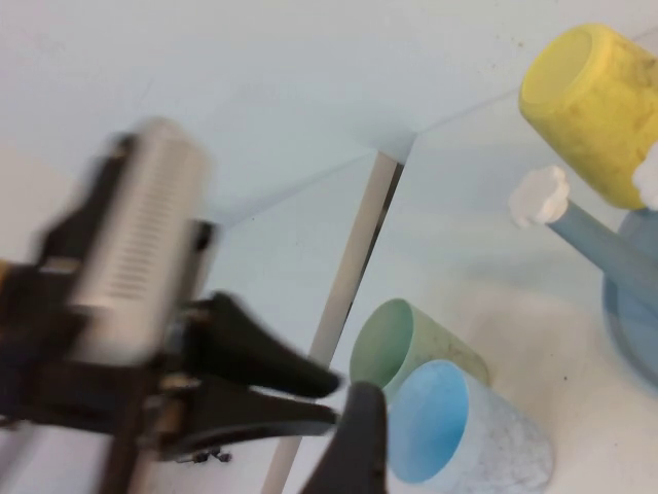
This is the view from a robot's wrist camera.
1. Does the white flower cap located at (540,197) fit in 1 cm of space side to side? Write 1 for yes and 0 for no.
0
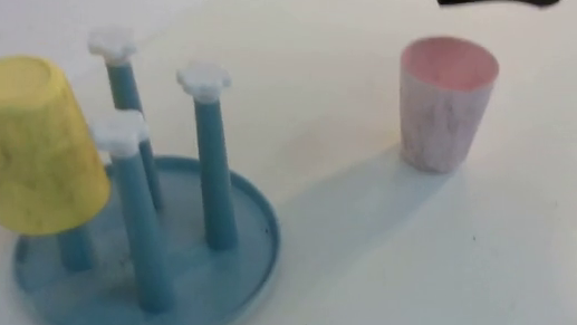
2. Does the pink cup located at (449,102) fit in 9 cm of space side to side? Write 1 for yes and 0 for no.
1
